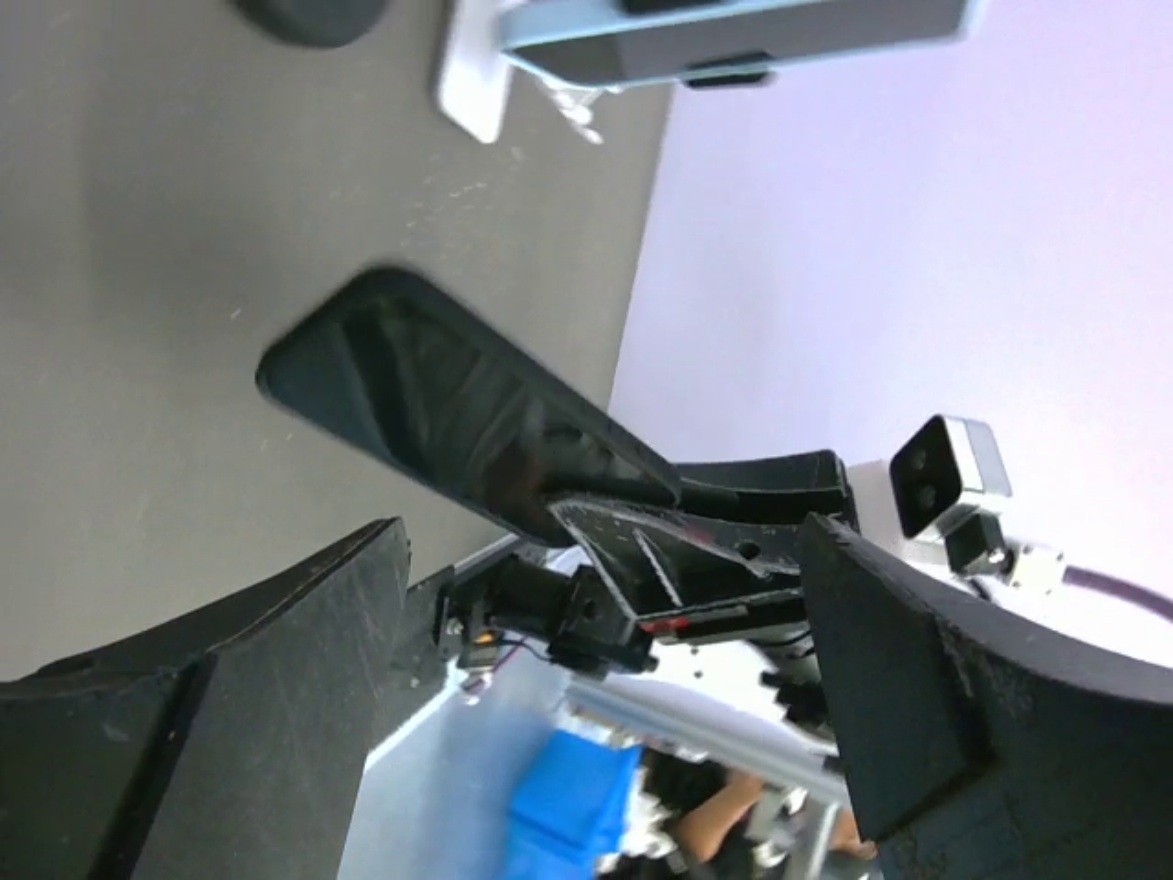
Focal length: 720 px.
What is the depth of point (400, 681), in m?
0.519
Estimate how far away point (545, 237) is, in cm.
57.0
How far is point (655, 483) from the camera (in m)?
0.270
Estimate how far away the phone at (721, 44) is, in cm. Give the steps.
Real span ~ 14.0 cm
Opposite edges: (503, 44), (908, 44)
Apparent span = 908 - 503 = 405 px
Distance = focal length * real span / apparent span = 720 * 14.0 / 405 = 24.9 cm
